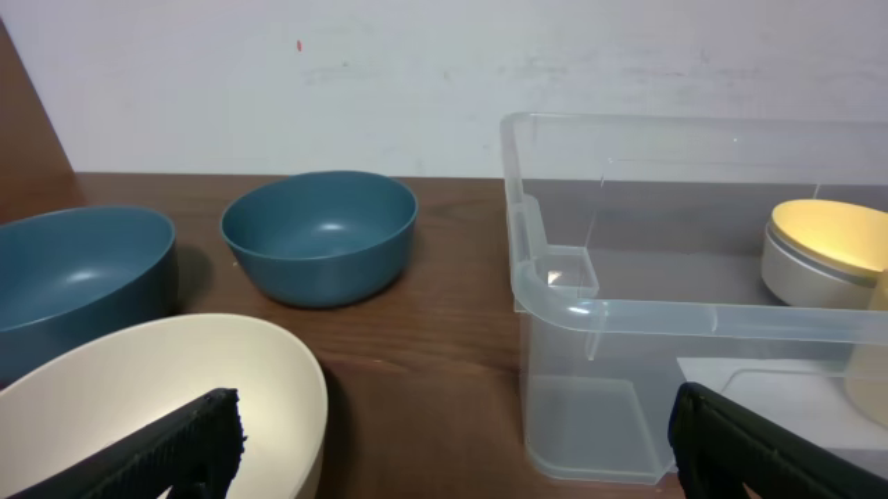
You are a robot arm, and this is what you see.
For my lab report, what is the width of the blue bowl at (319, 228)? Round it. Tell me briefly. Roughly 15 cm.
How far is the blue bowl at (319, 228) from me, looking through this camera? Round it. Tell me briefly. 47 cm or so.
